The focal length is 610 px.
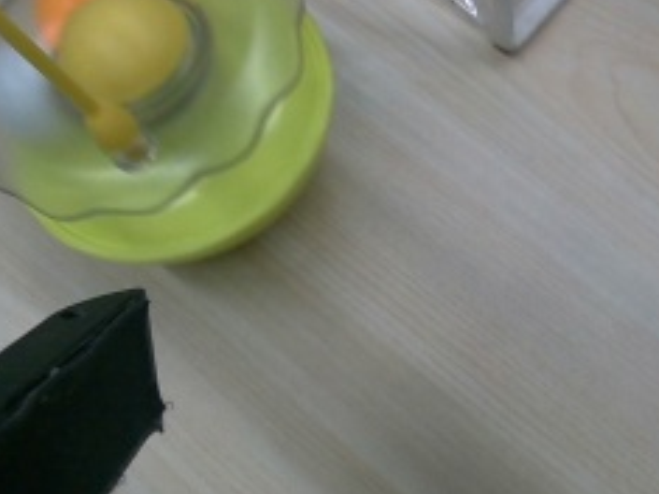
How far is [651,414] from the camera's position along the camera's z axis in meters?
0.160

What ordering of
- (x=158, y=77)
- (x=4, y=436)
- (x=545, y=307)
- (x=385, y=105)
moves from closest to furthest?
(x=4, y=436)
(x=158, y=77)
(x=545, y=307)
(x=385, y=105)

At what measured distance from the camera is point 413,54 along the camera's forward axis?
0.671 ft

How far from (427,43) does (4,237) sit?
14.8cm

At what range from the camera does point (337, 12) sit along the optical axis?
213mm

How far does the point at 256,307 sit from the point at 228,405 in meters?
0.029

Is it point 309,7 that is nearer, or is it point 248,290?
point 248,290

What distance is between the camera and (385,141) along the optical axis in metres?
0.195

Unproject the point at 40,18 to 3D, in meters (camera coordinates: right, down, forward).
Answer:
(-0.068, -0.054, 0.155)

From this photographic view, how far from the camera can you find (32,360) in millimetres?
72

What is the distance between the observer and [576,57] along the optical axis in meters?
0.198

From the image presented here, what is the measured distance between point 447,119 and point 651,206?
0.070 meters

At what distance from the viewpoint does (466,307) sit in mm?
175

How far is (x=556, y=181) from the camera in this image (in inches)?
7.29

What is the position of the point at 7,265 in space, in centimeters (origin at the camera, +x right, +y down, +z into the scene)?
(-9.7, 0.6, 19.6)

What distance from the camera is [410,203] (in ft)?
0.616

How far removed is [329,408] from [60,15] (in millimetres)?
119

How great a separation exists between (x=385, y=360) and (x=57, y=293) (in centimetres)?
10.0

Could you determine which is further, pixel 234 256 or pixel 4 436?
pixel 234 256

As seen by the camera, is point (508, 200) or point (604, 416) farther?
point (508, 200)

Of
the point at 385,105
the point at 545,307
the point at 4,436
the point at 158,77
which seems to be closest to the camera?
the point at 4,436

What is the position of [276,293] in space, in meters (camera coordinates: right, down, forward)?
(-0.015, 0.014, 0.183)

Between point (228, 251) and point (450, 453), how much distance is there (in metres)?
0.088
